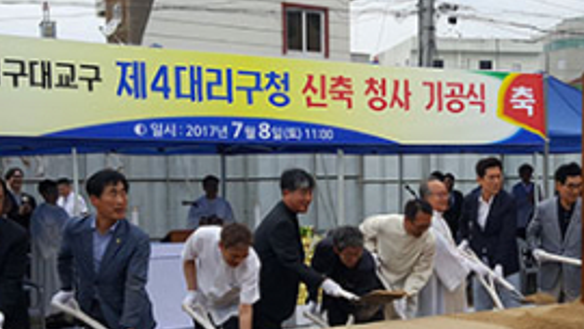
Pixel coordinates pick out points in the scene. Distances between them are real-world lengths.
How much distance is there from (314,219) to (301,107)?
25.1 feet

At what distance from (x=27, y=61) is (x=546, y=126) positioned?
17.5 ft

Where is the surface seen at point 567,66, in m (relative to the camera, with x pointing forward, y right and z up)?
(38.70, 11.57, 4.16)

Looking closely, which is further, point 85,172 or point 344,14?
point 344,14

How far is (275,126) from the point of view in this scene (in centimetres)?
839

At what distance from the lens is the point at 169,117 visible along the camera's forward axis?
312 inches

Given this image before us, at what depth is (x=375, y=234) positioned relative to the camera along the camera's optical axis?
5.64 metres

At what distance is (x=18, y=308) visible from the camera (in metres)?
4.55

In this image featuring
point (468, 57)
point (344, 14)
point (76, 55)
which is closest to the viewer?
point (76, 55)

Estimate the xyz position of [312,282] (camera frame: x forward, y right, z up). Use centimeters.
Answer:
(489, 11, -62)

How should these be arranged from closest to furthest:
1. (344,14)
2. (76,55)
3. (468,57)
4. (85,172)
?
(76,55), (85,172), (344,14), (468,57)

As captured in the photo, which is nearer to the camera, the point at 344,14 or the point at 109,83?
the point at 109,83

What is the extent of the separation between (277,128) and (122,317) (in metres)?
3.98

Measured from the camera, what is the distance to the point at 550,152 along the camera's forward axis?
36.5ft

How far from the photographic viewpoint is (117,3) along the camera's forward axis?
74.9 feet

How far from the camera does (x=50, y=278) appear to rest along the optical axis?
30.5 ft

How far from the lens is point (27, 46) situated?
7329mm

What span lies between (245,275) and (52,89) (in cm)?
332

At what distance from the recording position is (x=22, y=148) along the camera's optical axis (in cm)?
973

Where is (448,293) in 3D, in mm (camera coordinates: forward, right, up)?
(5802, 988, -810)

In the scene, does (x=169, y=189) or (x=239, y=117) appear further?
(x=169, y=189)

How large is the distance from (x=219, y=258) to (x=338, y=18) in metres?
17.2

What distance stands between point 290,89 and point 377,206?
27.3 feet
